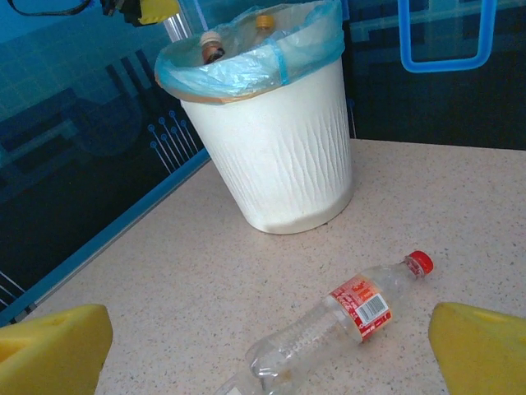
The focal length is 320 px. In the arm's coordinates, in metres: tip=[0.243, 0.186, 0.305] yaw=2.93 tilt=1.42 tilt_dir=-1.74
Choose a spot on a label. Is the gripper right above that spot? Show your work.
Label: pixel (358, 295)
Going straight down, the gripper lands: below the picture
Gap right in the picture ≈ 0.035 m
Gap up in the picture ≈ 0.172 m
Picture right, in the arm's axes = (cos(yaw), sin(yaw)) = (cos(2.93), sin(2.93)) = (-0.978, 0.210)
Picture up, in the arm's axes = (-sin(yaw), cos(yaw)) = (-0.210, -0.978)
Move = gap right · picture right + gap up · picture up = 0.035 · (-0.978, 0.210) + 0.172 · (-0.210, -0.978) = (-0.070, -0.161) m
Goal = tip + move = (0.243, 0.186) + (-0.070, -0.161) = (0.173, 0.025) m
Distance to move = √((-0.070)² + (-0.161)²) = 0.176 m
Lined up (within 0.02 m)? 0.176 ≥ 0.02, so no
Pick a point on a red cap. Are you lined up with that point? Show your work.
Red cap: pixel (421, 257)
Going straight down, the gripper lands: below the picture
Gap right in the picture ≈ 0.119 m
Gap up in the picture ≈ 0.221 m
Picture right, in the arm's axes = (cos(yaw), sin(yaw)) = (cos(2.93), sin(2.93)) = (-0.978, 0.210)
Picture up, in the arm's axes = (-sin(yaw), cos(yaw)) = (-0.210, -0.978)
Move = gap right · picture right + gap up · picture up = 0.119 · (-0.978, 0.210) + 0.221 · (-0.210, -0.978) = (-0.163, -0.191) m
Goal = tip + move = (0.243, 0.186) + (-0.163, -0.191) = (0.080, -0.005) m
Distance to move = √((-0.163)² + (-0.191)²) = 0.251 m
Lined up (within 0.02 m)? 0.251 ≥ 0.02, so no
